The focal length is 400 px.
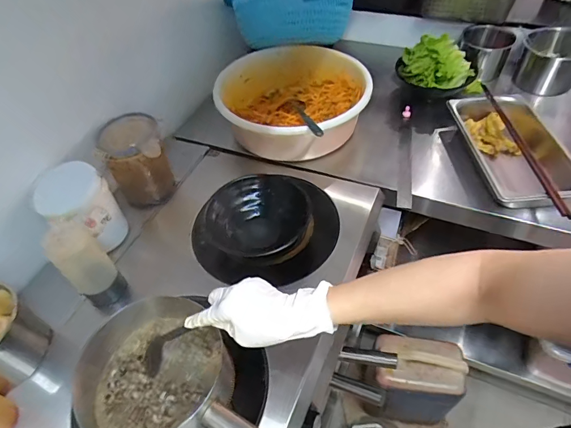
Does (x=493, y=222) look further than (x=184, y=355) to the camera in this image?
Yes

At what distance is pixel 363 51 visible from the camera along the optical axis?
1.184 m

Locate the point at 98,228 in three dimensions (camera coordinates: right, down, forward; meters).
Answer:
(-0.341, 0.026, 0.723)

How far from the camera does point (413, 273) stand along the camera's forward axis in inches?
16.65

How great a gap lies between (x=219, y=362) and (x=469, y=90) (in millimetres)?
850

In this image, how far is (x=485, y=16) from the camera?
1.040 metres

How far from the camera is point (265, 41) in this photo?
1024mm

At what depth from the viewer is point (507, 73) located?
1.009 m

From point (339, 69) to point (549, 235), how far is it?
57.9cm

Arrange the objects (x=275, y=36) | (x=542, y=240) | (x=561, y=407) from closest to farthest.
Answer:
(x=542, y=240) → (x=275, y=36) → (x=561, y=407)

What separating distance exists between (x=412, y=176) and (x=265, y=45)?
511 millimetres

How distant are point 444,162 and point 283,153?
0.356 meters

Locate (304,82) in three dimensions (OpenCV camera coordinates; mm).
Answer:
(50, -345, 1040)

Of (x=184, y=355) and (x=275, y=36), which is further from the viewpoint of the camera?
(x=275, y=36)

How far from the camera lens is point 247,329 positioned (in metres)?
0.449

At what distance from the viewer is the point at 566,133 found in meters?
0.911

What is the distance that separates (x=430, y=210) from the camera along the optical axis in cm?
81.5

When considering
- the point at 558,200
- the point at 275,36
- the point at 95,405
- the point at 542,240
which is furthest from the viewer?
the point at 275,36

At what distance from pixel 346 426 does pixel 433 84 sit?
3.372 feet

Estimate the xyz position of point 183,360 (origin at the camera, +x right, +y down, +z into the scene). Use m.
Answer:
(-0.159, 0.227, 0.617)

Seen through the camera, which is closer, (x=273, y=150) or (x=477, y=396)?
(x=273, y=150)

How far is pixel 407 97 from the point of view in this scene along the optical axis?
1022 mm

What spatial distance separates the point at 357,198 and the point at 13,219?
0.713 metres
